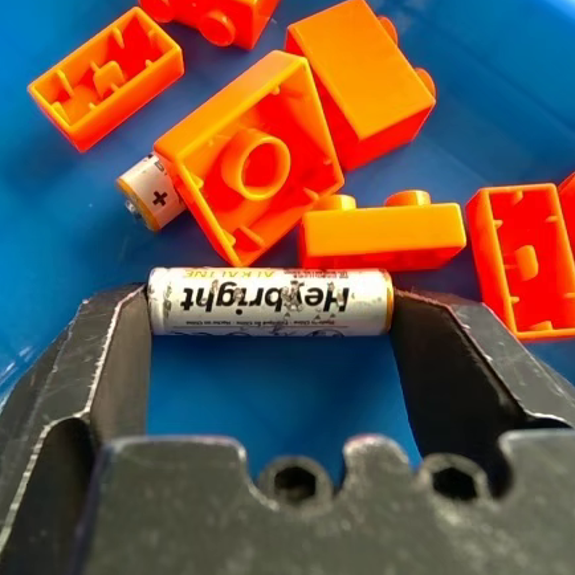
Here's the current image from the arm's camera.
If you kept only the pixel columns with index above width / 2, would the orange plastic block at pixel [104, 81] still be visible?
no

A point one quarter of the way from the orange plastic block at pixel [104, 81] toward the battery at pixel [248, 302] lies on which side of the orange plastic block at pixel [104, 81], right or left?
right

